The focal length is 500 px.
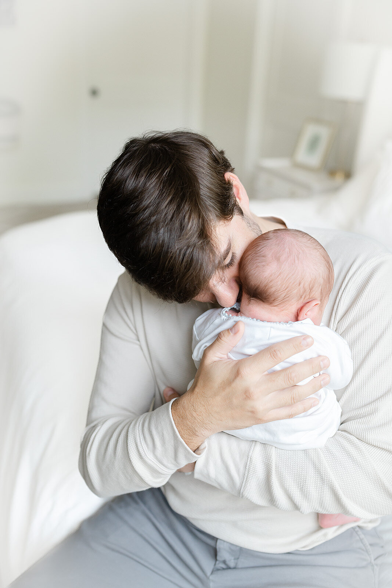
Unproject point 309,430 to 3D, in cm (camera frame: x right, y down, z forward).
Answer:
(19, 22, 81)

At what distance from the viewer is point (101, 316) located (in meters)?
1.64

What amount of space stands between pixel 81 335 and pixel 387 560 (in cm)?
100

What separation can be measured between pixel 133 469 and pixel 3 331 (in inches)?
37.6

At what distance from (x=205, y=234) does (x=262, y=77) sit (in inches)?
150

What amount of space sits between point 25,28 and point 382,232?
3.94 metres

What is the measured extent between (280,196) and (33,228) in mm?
1811

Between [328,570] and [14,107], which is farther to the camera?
[14,107]

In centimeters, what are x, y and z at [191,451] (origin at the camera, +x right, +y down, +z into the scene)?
(-1, 26, 82)

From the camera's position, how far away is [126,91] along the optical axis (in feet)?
16.5

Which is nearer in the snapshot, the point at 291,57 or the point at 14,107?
the point at 291,57

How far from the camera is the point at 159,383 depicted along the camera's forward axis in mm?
1042

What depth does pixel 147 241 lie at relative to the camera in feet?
2.48

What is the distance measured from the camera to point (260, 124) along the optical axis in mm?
4277

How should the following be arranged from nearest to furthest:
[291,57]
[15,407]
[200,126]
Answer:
1. [15,407]
2. [291,57]
3. [200,126]

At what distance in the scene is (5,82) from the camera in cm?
459

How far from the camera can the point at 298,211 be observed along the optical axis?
95.7 inches

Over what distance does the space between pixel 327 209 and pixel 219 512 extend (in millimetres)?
1806

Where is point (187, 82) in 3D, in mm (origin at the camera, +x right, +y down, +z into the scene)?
(-85, -2214, 5199)

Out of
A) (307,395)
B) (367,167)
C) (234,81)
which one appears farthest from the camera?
(234,81)

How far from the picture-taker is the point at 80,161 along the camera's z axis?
5.12 metres

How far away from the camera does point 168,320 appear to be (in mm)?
1010

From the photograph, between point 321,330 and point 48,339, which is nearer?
point 321,330
